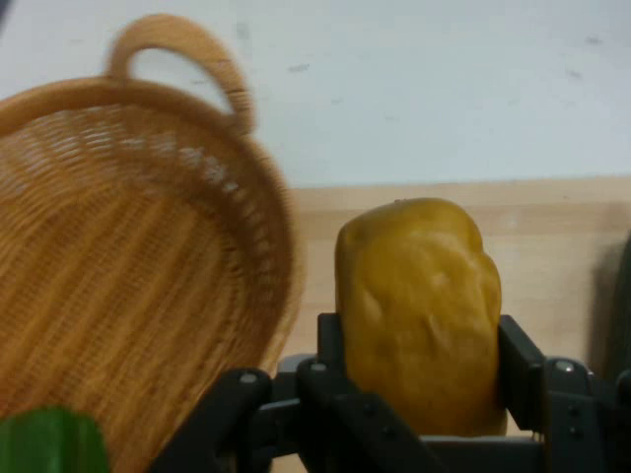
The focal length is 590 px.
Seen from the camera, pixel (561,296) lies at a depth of 0.417 m.
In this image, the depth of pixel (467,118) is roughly 0.485 m.
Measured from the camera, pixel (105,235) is 0.433 m away.
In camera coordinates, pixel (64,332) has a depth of 0.406 m.
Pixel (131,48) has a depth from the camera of 0.372 m.
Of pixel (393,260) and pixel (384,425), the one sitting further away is pixel (393,260).
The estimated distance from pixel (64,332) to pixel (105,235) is 0.073 m.
